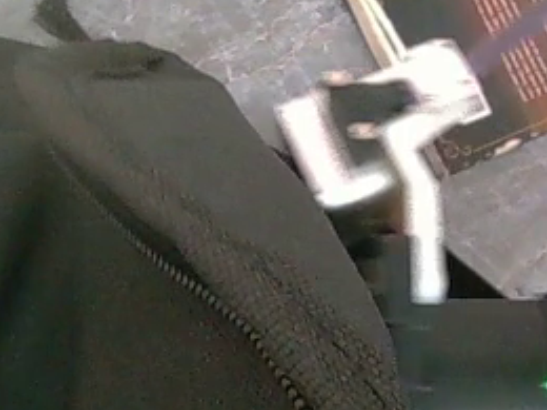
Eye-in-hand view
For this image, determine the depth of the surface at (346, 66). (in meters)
0.479m
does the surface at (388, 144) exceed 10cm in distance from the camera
Yes
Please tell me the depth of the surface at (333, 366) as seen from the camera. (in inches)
3.4in
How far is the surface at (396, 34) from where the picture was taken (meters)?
0.476m
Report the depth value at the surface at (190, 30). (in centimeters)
46.0cm
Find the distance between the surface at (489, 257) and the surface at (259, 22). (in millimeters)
187mm
